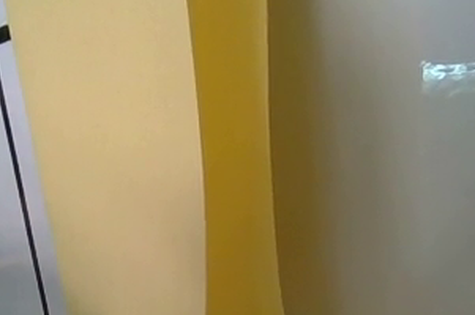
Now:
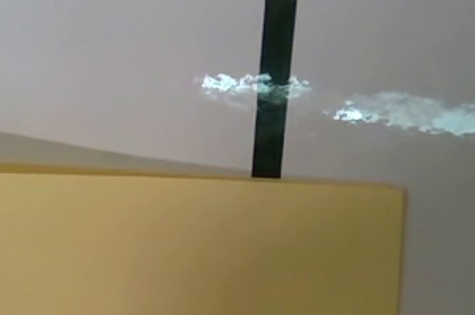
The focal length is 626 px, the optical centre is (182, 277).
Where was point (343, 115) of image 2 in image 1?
out of view
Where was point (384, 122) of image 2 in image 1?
out of view
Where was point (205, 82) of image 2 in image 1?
out of view
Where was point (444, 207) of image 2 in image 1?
out of view
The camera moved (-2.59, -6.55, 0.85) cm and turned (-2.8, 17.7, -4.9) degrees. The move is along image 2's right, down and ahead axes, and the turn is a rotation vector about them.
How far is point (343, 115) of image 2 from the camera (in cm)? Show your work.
Same point in image 1: out of view, so can't triangulate
Depth ≈ 6.7 cm
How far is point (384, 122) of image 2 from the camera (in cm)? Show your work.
Same point in image 1: out of view, so can't triangulate
Depth ≈ 6.4 cm
